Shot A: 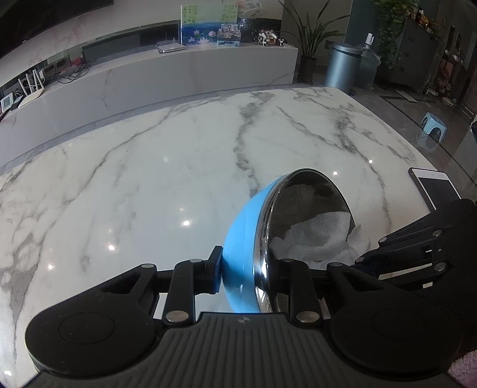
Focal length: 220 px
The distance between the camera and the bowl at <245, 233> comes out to 112 mm.
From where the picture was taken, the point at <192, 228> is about 235 mm away.
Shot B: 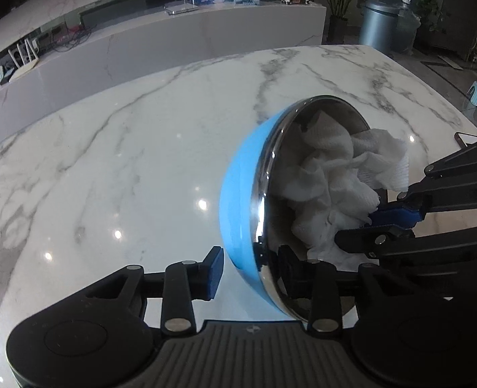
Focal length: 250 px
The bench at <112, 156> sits 266 mm from the camera.
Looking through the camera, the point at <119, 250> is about 198 mm away.
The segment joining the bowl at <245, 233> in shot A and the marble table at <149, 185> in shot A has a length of 201 mm.
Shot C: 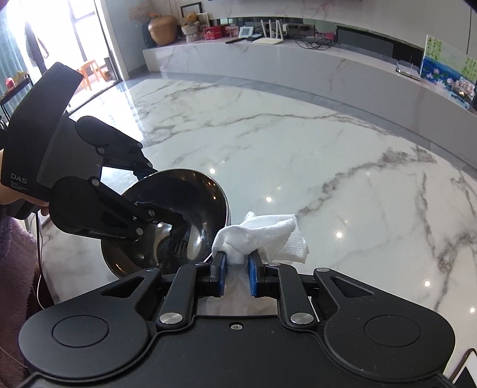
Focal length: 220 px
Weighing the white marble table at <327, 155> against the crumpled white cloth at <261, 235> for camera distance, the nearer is the crumpled white cloth.
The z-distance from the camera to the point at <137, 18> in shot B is 1090 mm.
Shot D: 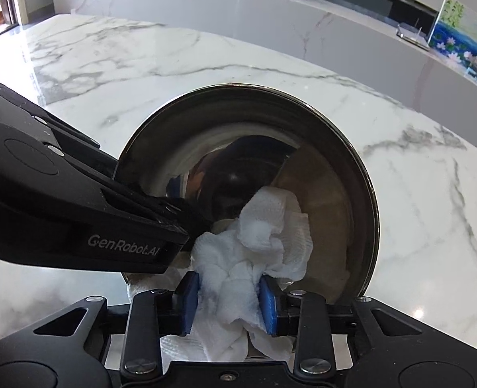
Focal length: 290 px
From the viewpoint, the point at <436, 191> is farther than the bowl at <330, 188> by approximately 147 mm.
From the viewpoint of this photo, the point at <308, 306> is 86 mm away.
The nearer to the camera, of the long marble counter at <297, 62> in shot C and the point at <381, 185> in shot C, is the point at <381, 185> in shot C.
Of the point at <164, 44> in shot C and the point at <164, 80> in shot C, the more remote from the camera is the point at <164, 44> in shot C.
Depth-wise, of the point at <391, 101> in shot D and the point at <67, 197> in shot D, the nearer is the point at <67, 197> in shot D.
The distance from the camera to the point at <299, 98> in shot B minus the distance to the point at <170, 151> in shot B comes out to 57 mm.
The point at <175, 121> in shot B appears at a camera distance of 298 mm.
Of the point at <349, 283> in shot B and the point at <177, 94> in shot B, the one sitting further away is the point at <177, 94> in shot B.
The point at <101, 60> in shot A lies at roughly 1032 mm from the camera.
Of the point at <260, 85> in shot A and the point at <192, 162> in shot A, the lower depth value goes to the point at <192, 162> in shot A.
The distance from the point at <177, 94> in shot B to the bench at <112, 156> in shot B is 134 mm.
